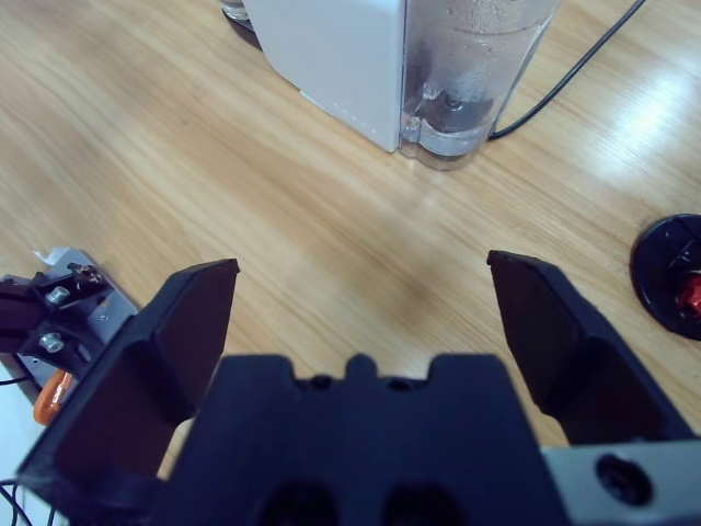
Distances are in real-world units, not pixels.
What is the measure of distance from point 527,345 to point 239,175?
31.7cm

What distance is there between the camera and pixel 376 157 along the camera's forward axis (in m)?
0.325

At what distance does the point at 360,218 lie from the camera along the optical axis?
0.312 meters

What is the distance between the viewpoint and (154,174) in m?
0.341

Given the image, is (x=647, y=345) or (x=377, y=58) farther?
(x=647, y=345)

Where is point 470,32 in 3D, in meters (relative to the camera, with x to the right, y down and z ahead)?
(0.060, -0.134, 0.175)

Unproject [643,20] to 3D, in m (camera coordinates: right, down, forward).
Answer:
(0.311, -0.282, 0.336)

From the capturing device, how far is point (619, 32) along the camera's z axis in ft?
1.098

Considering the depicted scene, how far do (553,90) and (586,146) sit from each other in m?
0.066

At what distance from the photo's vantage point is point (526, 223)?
299mm

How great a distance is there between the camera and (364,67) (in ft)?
0.800

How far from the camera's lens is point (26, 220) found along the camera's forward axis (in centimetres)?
34.2

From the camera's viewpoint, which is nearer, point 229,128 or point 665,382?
point 665,382

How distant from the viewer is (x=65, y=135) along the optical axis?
36.2 cm

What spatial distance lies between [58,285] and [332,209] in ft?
0.833

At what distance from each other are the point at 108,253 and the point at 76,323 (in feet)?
0.246

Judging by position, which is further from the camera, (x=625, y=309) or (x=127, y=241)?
(x=127, y=241)
